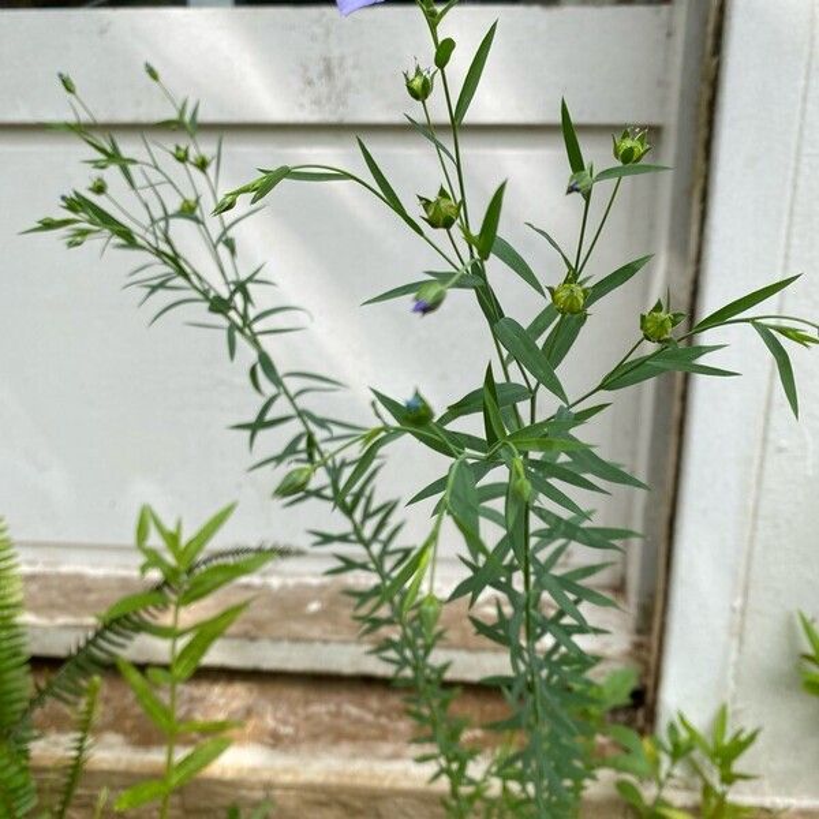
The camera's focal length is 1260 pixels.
From the viewpoint of this photo, the wooden plank at (281, 628) is 68.6 cm away.
Of the pair the fern frond at (119, 636) and the narrow green leaf at (743, 305), the one farther out is the fern frond.
The camera's distance to the spot at pixel (279, 109) is greater than its distance to the flower bud at (429, 614) by 25.7 cm.
Measured in 3D, the distance from the narrow green leaf at (743, 305) to the spot at pixel (279, 109) is 33.6 cm.
